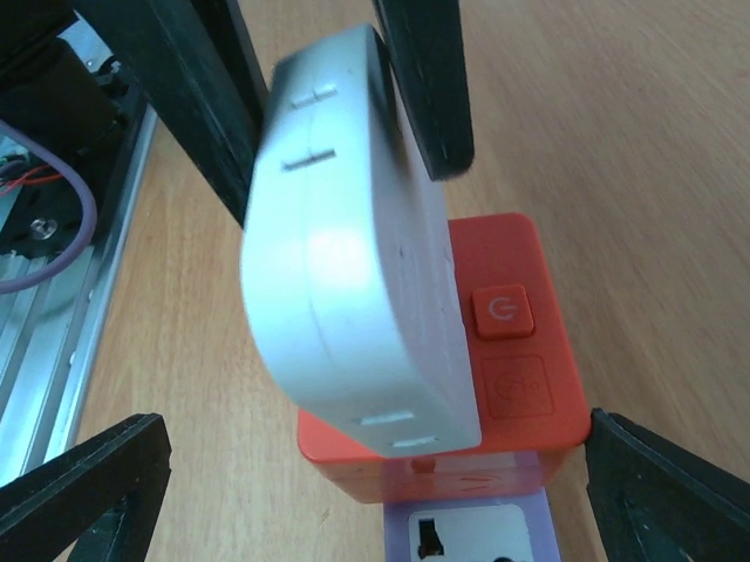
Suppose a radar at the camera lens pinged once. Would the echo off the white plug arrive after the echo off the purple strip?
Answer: No.
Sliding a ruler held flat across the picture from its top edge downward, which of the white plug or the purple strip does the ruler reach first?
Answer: The white plug.
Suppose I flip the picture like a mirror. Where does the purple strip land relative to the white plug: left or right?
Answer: Left.
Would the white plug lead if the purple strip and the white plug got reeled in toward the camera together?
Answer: Yes.
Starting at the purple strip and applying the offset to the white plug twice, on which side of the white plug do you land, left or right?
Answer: Left.
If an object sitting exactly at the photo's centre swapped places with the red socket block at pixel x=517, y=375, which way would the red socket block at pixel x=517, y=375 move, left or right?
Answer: Left.
